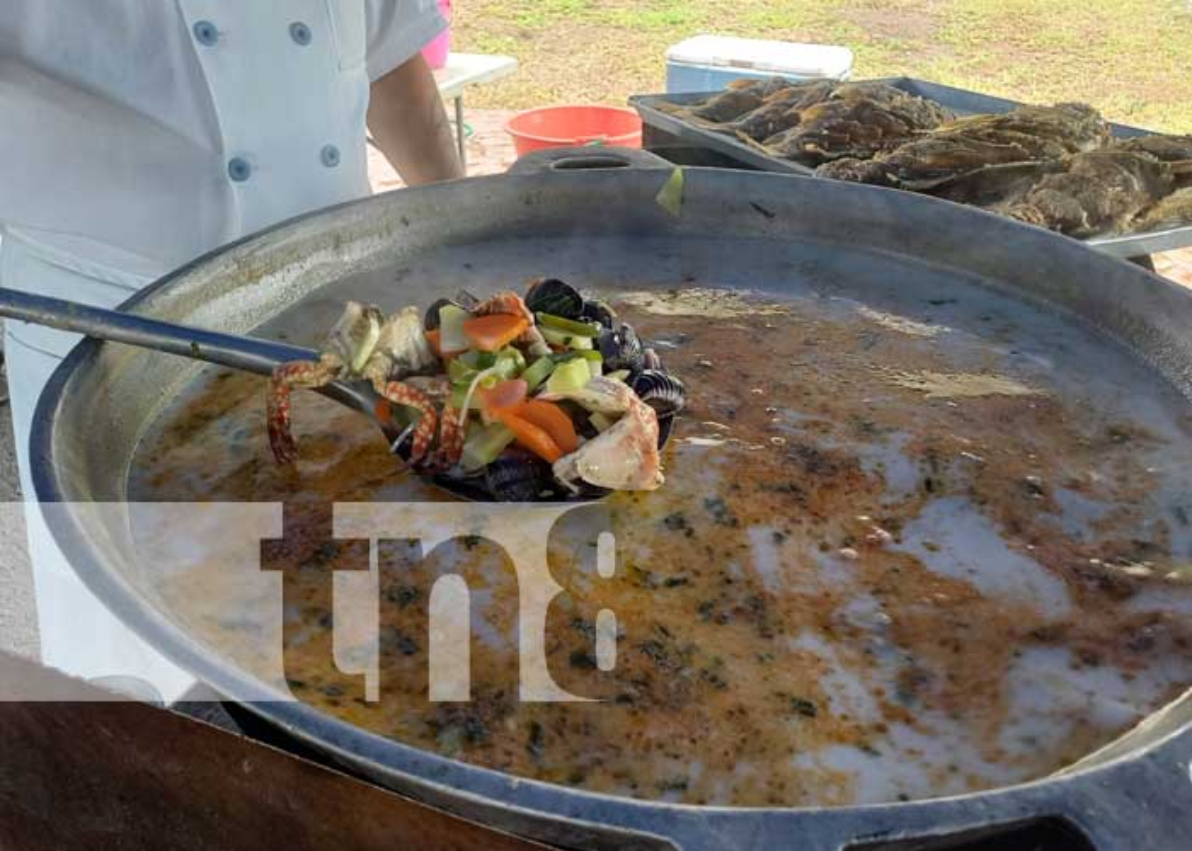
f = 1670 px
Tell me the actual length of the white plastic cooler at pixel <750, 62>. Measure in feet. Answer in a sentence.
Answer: Tip to tip, the white plastic cooler at pixel <750, 62> measures about 1.7 ft.
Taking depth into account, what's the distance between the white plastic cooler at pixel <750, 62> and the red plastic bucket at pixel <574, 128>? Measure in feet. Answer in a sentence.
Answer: Between the white plastic cooler at pixel <750, 62> and the red plastic bucket at pixel <574, 128>, the distance is 1.8 ft.
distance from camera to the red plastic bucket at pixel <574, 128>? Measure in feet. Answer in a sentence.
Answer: Measured from the camera, the red plastic bucket at pixel <574, 128> is 15.9 ft away.
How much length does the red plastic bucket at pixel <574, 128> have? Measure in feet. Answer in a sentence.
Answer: The physical length of the red plastic bucket at pixel <574, 128> comes to roughly 1.3 ft.
